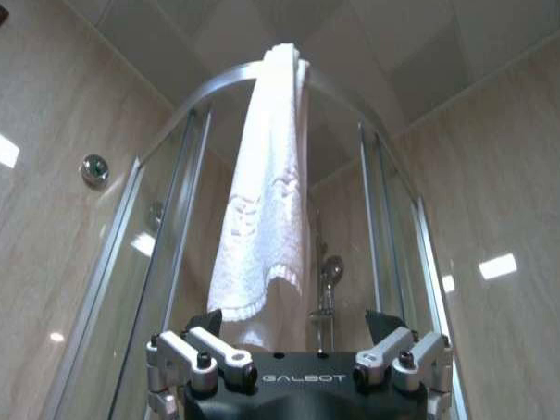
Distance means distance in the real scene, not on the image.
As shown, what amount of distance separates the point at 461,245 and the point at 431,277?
0.14 meters

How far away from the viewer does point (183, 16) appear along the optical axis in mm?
1206

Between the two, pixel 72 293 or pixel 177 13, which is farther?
pixel 177 13

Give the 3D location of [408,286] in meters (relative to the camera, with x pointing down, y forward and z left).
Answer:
(0.179, 0.938, -0.403)

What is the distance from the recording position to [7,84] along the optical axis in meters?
0.97

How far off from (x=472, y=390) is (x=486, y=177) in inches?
22.66

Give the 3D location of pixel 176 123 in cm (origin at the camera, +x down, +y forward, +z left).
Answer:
(-23.4, 109.0, 37.4)

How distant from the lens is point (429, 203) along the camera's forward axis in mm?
1238

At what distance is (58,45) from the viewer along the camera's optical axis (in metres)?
1.14

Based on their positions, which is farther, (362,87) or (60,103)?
(362,87)

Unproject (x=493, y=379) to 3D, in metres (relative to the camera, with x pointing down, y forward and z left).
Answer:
(0.377, 0.877, -0.633)

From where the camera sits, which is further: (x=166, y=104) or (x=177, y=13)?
(x=166, y=104)

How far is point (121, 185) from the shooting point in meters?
1.18

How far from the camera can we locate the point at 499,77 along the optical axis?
1232mm

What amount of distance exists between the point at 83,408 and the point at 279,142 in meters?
0.78

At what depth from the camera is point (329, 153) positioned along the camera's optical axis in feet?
5.21

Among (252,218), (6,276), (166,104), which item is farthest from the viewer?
(166,104)

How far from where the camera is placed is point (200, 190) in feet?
4.87

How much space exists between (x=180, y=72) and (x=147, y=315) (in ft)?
3.12

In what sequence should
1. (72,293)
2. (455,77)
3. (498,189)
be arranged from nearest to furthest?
(72,293)
(498,189)
(455,77)

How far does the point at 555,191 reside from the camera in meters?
0.95

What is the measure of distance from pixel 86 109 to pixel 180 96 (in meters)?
0.41

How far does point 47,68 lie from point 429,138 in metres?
1.54
